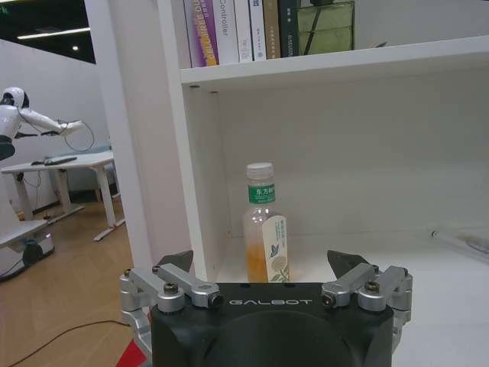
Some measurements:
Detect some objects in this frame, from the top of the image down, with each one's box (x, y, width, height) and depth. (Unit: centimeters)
- book: [249, 0, 18, 60], 42.7 cm
- book: [264, 0, 16, 59], 43.1 cm
- book: [235, 0, 18, 62], 43.5 cm
- book: [184, 0, 35, 67], 43.6 cm
- book: [213, 0, 26, 64], 43.4 cm
- book: [279, 0, 21, 57], 42.2 cm
- green mesh pen holder: [297, 1, 58, 54], 47.0 cm
- white desk: [2, 151, 123, 90], 281.1 cm
- plastic juice bottle: [243, 163, 47, 120], 44.5 cm
- white desk: [0, 220, 48, 28], 233.3 cm

